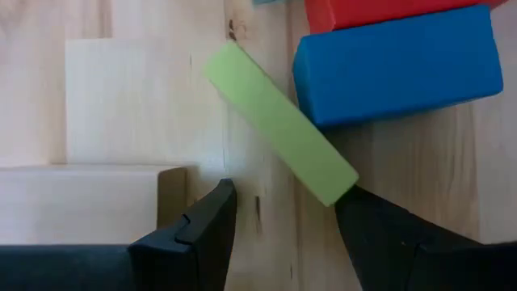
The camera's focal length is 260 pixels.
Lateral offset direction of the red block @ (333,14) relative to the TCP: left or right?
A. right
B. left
A. right
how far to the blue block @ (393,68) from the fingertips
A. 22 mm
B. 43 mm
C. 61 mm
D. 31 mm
C. 61 mm
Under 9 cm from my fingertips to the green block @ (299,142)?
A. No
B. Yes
B. Yes
